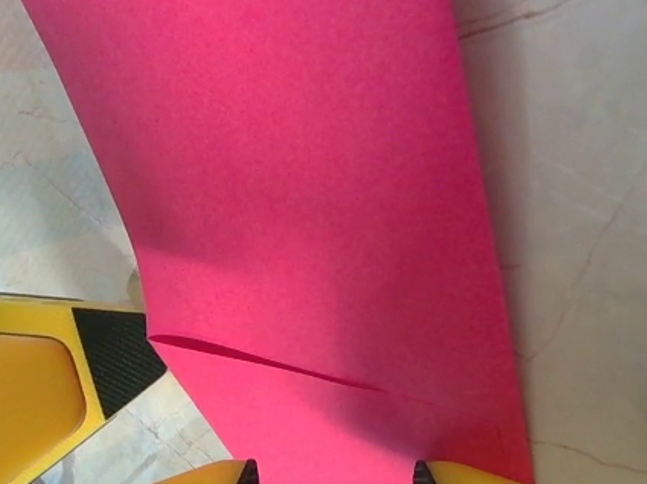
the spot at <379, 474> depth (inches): 4
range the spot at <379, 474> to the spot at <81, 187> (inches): 5
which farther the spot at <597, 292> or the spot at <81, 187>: spot at <81, 187>
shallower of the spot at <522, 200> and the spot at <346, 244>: spot at <522, 200>
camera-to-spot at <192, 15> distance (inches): 4
